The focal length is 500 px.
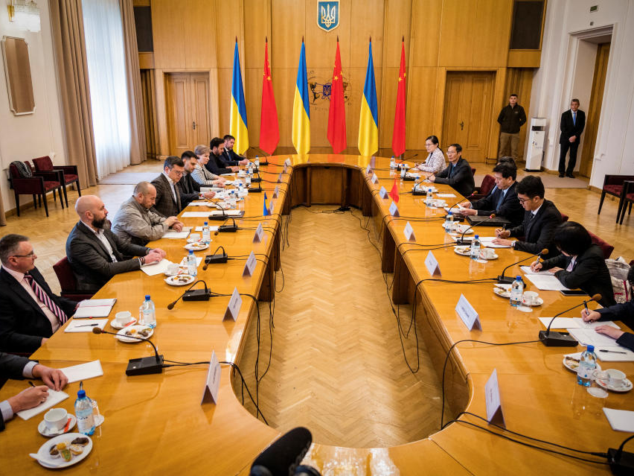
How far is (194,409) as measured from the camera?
200 cm

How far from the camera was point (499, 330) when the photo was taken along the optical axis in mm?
2660

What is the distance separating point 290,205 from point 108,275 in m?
4.61

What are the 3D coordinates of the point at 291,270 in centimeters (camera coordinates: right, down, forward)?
(-29, 37, 557)

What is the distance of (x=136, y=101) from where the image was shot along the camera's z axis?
1181 cm

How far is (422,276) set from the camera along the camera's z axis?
3.40 metres

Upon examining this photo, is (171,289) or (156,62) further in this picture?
(156,62)

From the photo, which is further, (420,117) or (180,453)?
(420,117)

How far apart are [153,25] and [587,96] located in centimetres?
985

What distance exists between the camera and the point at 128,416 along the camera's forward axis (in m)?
1.95

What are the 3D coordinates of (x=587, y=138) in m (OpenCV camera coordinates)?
(5.95, -2.19, 10.91)

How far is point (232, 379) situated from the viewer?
7.40 feet

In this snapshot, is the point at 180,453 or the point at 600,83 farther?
the point at 600,83

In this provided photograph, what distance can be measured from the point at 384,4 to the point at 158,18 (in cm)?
521

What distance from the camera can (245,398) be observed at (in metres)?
3.33

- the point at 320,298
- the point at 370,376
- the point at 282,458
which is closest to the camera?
the point at 282,458

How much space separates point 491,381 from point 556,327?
0.84 meters

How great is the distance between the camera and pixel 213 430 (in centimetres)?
188

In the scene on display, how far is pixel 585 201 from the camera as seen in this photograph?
8.79m

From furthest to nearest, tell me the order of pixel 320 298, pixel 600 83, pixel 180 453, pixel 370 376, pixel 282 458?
pixel 600 83 > pixel 320 298 > pixel 370 376 > pixel 180 453 > pixel 282 458

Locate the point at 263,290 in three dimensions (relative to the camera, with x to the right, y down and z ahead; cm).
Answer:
(-51, 49, 466)

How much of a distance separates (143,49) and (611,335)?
1203cm

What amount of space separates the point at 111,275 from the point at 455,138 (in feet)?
34.1
